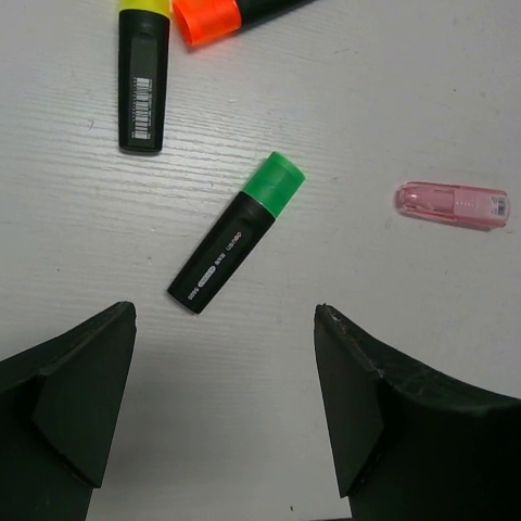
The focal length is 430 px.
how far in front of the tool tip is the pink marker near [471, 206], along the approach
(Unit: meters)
about 0.133 meters
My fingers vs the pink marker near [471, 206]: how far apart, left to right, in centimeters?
right 16.4 centimeters
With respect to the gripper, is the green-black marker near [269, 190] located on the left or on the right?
right
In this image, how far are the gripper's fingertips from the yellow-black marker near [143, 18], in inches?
about 6.7 inches
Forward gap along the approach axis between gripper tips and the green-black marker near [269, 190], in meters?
about 0.109 meters
